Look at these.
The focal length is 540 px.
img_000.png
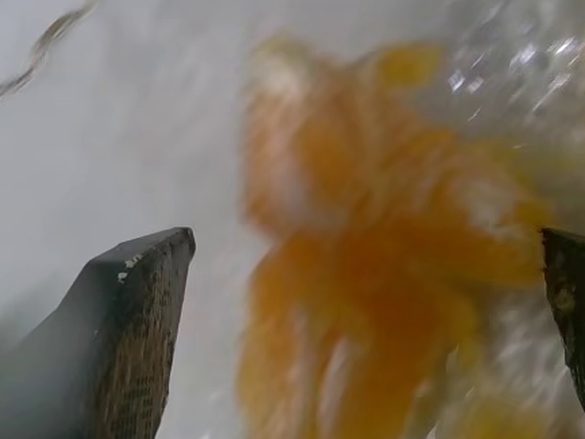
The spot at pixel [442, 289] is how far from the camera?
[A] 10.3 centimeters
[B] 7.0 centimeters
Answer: [A]
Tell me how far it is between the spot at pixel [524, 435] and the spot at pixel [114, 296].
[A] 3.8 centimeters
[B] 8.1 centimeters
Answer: [B]
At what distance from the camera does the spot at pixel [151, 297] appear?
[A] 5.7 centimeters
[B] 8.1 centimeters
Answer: [B]
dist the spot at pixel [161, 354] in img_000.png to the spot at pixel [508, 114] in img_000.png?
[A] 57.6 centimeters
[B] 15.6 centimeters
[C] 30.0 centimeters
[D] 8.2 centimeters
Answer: [D]
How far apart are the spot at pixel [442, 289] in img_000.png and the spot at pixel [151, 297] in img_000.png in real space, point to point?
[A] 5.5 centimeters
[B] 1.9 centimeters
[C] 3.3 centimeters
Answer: [A]
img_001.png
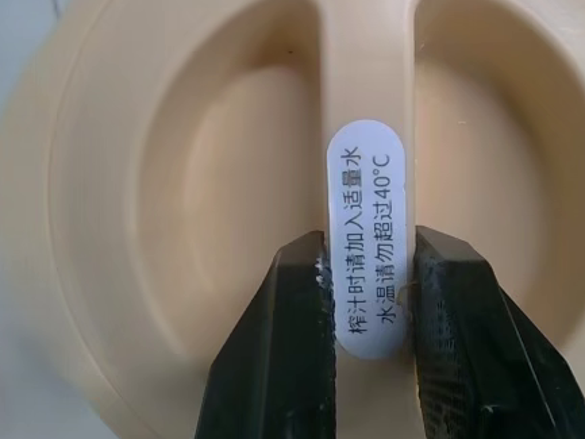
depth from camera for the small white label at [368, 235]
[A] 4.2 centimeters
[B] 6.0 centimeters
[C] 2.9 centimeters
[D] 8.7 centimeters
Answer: [D]
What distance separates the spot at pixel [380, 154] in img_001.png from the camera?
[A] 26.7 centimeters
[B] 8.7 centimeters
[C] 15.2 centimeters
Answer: [B]
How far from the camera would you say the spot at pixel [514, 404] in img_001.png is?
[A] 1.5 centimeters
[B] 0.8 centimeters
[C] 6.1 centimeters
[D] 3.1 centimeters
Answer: [C]
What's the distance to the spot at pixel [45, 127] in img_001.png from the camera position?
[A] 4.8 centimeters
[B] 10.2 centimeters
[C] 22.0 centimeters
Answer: [B]
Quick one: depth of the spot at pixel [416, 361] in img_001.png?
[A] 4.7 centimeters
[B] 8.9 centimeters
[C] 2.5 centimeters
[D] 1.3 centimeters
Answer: [B]
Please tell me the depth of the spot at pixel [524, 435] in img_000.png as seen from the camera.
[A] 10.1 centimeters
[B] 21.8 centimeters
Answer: [A]
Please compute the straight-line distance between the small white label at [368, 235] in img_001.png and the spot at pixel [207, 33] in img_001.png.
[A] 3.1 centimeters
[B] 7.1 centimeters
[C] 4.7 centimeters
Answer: [C]
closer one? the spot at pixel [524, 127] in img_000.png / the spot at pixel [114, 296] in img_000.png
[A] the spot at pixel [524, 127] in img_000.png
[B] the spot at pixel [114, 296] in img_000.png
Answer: [B]
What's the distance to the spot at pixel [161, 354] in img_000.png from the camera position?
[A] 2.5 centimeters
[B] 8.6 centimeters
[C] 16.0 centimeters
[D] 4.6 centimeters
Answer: [B]
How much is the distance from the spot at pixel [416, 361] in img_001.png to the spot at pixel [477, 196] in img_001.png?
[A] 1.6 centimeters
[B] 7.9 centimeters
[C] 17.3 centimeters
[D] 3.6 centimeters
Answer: [D]
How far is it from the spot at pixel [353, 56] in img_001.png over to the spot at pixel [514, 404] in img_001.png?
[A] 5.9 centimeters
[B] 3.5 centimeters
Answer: [A]
